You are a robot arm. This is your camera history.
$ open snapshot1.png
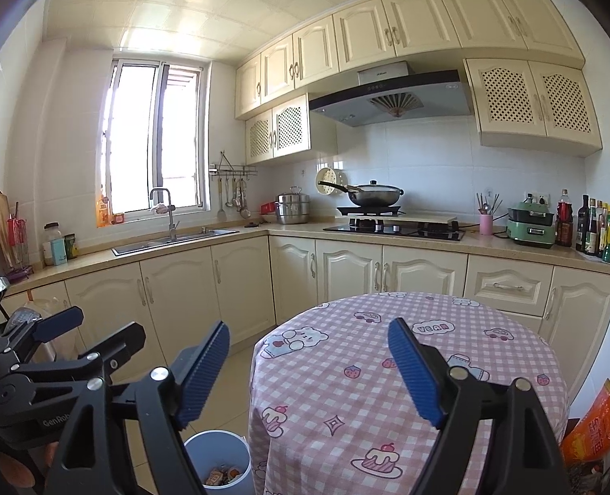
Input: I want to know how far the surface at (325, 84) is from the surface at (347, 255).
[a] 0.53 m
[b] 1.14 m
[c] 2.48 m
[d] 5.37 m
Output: b
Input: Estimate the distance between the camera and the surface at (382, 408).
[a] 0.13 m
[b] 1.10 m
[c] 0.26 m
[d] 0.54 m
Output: c
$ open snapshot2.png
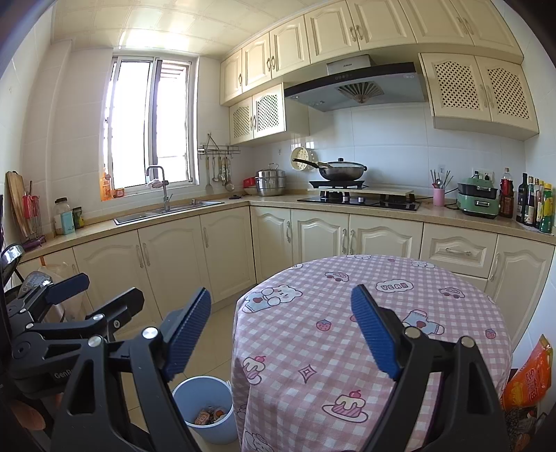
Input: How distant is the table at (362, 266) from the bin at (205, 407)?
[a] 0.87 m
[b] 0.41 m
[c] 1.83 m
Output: a
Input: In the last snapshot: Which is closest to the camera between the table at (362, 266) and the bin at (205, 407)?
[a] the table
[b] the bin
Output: a
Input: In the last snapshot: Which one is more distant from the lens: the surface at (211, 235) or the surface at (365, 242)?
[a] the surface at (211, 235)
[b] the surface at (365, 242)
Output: a
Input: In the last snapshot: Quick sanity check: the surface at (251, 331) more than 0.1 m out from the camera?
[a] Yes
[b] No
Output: a
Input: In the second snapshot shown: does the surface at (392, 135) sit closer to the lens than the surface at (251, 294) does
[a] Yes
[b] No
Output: b
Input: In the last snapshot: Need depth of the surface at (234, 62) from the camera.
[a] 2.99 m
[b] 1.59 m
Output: b
